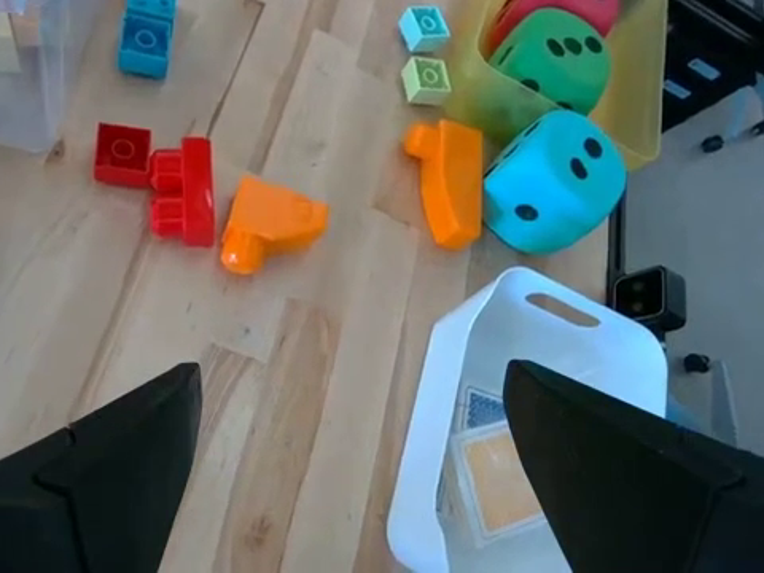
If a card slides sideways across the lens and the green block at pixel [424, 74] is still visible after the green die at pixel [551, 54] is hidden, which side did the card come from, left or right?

right

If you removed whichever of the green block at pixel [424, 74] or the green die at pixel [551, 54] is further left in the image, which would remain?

the green die

